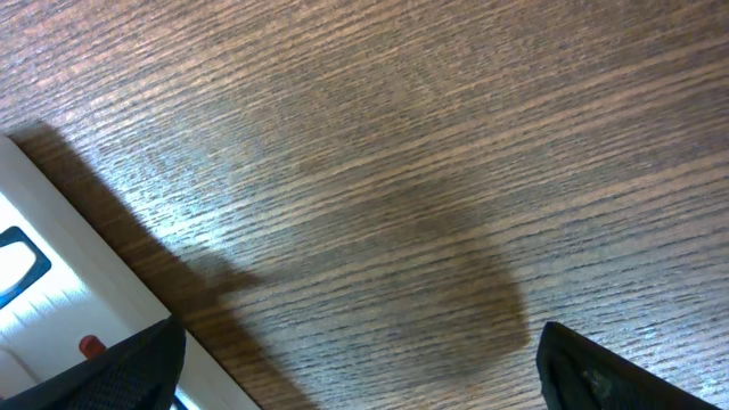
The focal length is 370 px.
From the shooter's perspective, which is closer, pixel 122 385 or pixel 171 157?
pixel 122 385

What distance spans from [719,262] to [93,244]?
0.571 feet

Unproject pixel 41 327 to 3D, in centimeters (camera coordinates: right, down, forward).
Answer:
(-8.9, 3.4, 10.2)

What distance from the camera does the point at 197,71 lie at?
0.106 meters

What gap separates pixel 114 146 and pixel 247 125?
4.3cm

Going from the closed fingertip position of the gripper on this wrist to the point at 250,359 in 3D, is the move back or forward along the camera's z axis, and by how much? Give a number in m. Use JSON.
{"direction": "forward", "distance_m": 0.018}

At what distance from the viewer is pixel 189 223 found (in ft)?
0.362

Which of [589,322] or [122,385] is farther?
[589,322]

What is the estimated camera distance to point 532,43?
0.316ft

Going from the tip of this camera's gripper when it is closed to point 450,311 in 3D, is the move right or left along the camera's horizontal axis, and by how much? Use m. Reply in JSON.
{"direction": "right", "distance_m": 0.026}

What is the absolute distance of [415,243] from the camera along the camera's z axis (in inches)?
4.09

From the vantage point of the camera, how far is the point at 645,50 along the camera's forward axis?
0.094m

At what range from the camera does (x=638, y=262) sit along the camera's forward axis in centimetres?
9.8

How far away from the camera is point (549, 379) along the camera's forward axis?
89 millimetres

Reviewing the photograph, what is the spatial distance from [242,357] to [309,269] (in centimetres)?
3.5

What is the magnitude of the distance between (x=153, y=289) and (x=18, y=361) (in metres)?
0.038

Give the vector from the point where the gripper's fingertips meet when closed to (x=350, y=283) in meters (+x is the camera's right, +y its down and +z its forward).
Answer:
(-0.003, -0.012, 0.012)

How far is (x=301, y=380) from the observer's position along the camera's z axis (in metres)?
0.111

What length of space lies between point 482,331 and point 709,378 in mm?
61

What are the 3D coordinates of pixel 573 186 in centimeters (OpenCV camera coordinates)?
(5.7, -0.5, 9.8)

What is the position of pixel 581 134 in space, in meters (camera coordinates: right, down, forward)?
(0.058, -0.018, 0.097)

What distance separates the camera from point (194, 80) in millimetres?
106

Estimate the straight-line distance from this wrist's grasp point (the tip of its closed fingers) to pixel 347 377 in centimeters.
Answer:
2.3

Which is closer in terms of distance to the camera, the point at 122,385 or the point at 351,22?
the point at 122,385

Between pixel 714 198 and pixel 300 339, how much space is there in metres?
0.119
